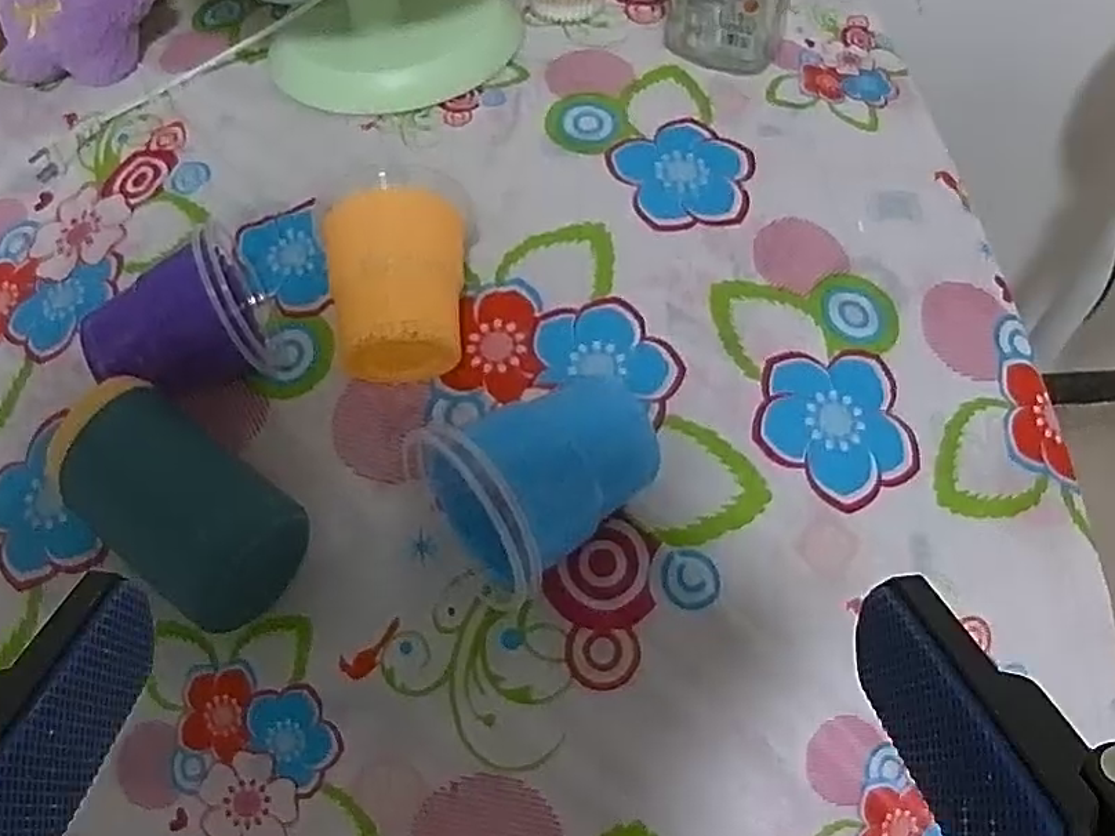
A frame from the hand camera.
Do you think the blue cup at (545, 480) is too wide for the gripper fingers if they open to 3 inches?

No

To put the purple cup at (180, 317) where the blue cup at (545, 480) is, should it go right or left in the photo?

Right

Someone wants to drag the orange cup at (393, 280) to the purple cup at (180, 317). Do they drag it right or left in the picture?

Left

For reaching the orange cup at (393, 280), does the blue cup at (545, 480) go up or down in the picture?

Up

